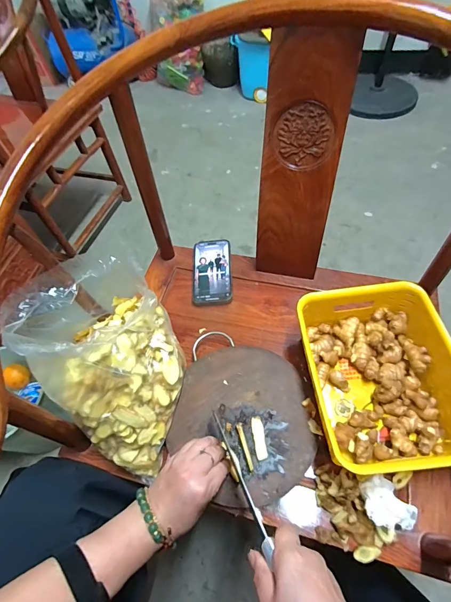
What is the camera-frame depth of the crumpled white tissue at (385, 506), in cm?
43.6
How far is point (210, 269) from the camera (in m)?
0.685
